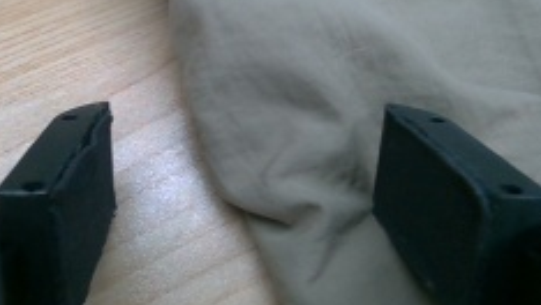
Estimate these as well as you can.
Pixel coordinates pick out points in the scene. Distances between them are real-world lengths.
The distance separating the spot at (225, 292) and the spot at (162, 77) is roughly 5 centimeters.
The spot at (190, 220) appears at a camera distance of 11 centimeters.
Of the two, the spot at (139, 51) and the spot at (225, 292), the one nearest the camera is the spot at (225, 292).
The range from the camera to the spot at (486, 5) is 13 centimeters.
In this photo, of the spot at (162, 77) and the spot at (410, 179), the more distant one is the spot at (162, 77).
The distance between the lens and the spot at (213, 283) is 10 centimeters.
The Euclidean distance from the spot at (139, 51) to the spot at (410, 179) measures 7 centimeters.
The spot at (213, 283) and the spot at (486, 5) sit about 9 centimeters from each other.
